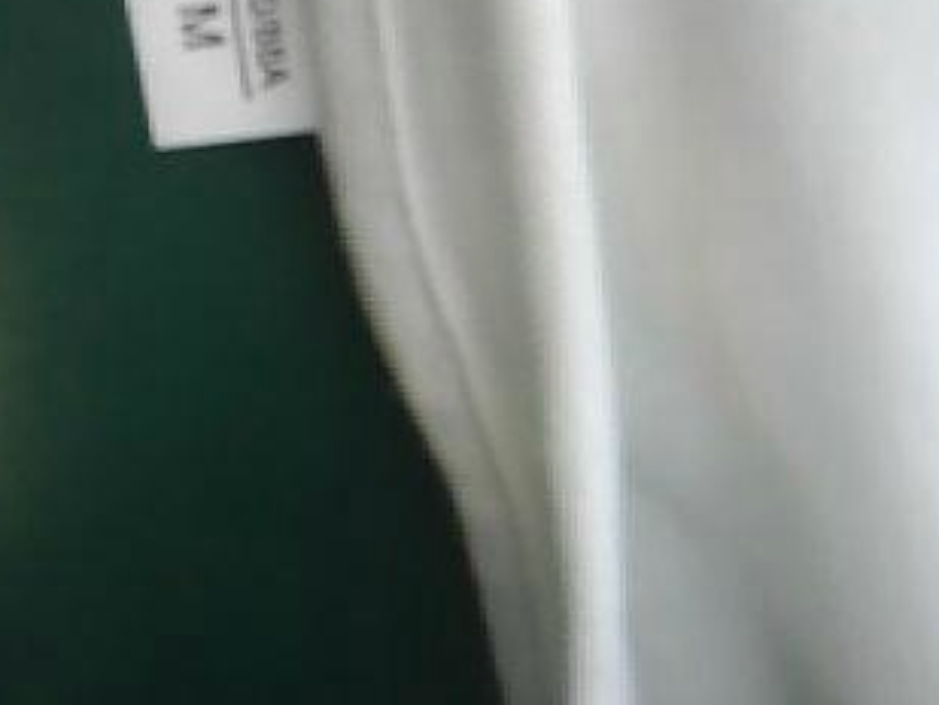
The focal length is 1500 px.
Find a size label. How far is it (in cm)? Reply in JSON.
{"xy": [211, 37], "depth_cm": 10.7}
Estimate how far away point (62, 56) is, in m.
0.108
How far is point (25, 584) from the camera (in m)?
0.118
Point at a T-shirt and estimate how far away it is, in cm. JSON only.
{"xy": [934, 405], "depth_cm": 10.6}
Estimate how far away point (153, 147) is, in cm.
10.9
